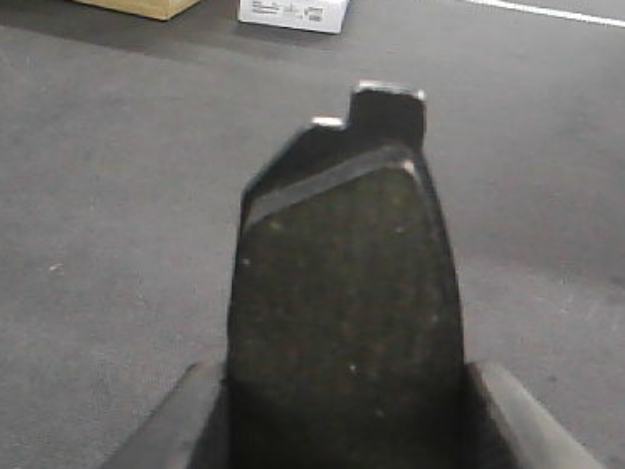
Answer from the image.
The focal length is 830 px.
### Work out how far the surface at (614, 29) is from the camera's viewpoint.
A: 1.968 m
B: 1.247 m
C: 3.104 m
B

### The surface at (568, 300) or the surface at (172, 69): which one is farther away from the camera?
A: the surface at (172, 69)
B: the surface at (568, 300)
A

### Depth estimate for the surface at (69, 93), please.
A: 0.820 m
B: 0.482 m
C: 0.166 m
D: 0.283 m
A

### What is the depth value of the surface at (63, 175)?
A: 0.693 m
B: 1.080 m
A

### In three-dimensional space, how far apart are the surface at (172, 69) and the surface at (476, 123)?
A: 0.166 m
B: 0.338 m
B

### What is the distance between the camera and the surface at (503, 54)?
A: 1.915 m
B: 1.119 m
B

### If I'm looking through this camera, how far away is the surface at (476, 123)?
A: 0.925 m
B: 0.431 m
A

